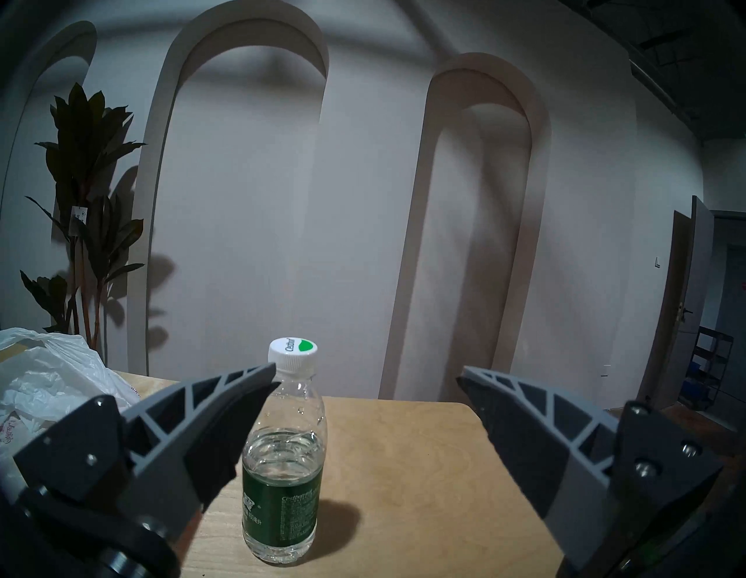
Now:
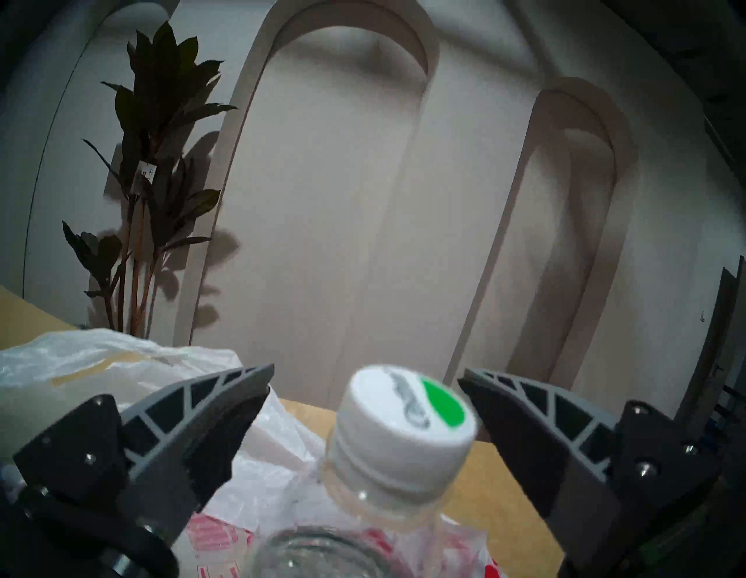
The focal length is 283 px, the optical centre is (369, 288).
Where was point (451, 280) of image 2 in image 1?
[373, 267]
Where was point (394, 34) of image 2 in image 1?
[291, 45]
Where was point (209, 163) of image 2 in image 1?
[132, 196]
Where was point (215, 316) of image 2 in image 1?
[164, 336]
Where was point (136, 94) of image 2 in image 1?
[61, 149]
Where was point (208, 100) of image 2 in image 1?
[125, 140]
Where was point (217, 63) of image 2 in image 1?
[123, 109]
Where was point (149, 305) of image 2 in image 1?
[102, 333]
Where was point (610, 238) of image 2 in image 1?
[531, 204]
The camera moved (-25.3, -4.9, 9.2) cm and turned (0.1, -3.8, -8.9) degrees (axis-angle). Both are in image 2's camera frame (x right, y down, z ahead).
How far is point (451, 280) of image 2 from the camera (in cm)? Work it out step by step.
In image 1: (373, 267)
Lens distortion: small
With the camera's turn undone = (373, 267) rotated by (-0.1, 3.8, 8.9) degrees = (395, 270)
Shift in x = 395 − 451 = -56 px
Pixels from centre = 395 − 369 = 26 px
Depth = (focal length × move right − pixels from centre × move ahead) / shift = (283 × (-25.3) − 26 × 9.2) / (-56) = (-7159.9 − 239.2) / (-56) = -7399.1 / (-56) = 132.1 cm
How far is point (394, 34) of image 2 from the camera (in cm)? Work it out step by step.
In image 1: (291, 45)
Lens distortion: too large to triangulate
Depth ≈ 127.1 cm
